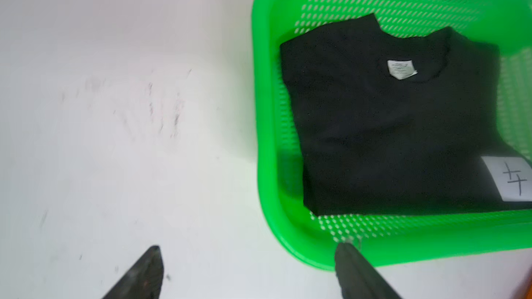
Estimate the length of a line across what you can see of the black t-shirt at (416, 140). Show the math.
Real size ~ 20.9 cm
Opposite edges: (409, 37), (421, 213)
Size in pixels = sqrt((421 - 409)**2 + (213 - 37)**2) = 176 px
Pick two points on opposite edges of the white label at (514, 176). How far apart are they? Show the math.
Real size ~ 5.0 cm
Opposite edges: (514, 157), (514, 201)
Size in pixels = 201 - 157 = 44 px
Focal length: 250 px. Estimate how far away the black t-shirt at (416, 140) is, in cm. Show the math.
Distance = focal length * real size / size in pixels = 250 * 20.9 / 176 = 29.7 cm
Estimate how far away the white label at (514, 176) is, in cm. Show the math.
Distance = focal length * real size / size in pixels = 250 * 5.0 / 44 = 28.4 cm
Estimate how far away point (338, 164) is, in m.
0.270
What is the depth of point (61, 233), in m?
0.249
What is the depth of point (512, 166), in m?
0.275
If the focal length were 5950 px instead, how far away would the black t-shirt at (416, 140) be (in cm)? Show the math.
Distance = focal length * real size / size in pixels = 5950 * 20.9 / 176 = 706.6 cm
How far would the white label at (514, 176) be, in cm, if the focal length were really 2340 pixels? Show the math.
Distance = focal length * real size / size in pixels = 2340 * 5.0 / 44 = 265.9 cm
